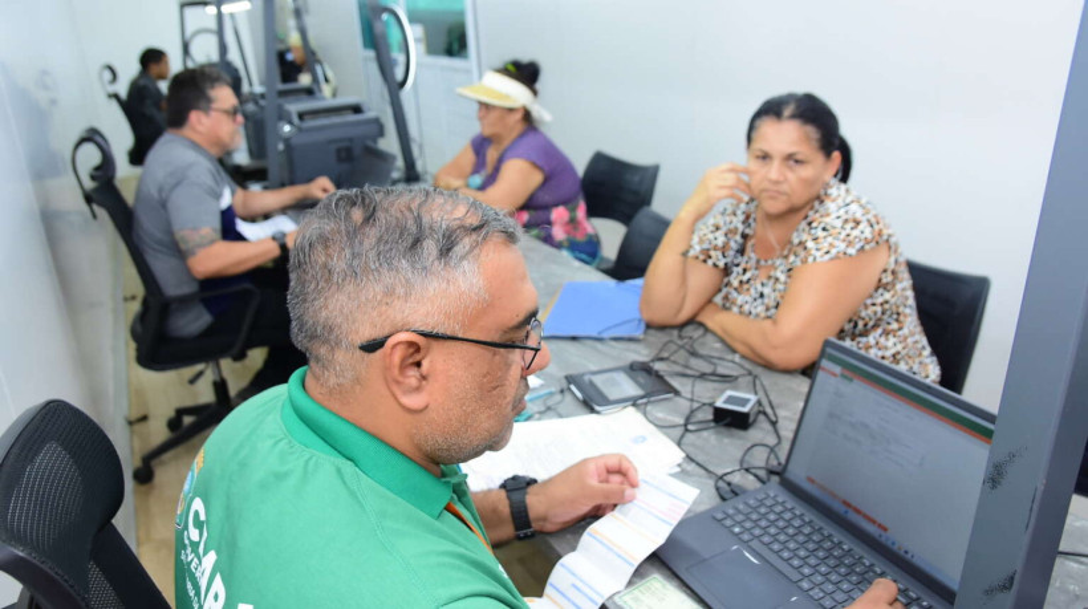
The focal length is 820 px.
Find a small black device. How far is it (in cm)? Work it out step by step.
Location: (620, 386)
Endpoints: (571, 389), (676, 388)
Span in pixels = √((676 − 571)² + (389 − 388)²) = 105 px
True span ≈ 14.7 cm
Distance from the camera = focal length × true span / span in pixels = 820 × 14.7 / 105 = 114.8 cm
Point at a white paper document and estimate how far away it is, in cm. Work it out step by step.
Location: (576, 446)
Endpoints: (462, 465), (672, 441)
Span in pixels = √((672 − 462)² + (465 − 441)²) = 211 px
True span ≈ 26.6 cm
Distance from the camera = focal length × true span / span in pixels = 820 × 26.6 / 211 = 103.4 cm
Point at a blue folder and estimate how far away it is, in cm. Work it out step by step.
Location: (596, 311)
Endpoints: (544, 320), (637, 305)
Span in pixels = √((637 − 544)² + (320 − 305)²) = 94 px
True span ≈ 15.9 cm
Distance from the camera = focal length × true span / span in pixels = 820 × 15.9 / 94 = 138.7 cm
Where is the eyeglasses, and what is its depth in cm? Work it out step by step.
Location: (523, 345)
Endpoints: (361, 342), (543, 342)
Span in pixels = 543 − 361 = 182 px
True span ≈ 16.8 cm
Distance from the camera = focal length × true span / span in pixels = 820 × 16.8 / 182 = 75.7 cm
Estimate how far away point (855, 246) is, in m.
1.195
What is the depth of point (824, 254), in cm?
119.9
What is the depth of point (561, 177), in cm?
201.6
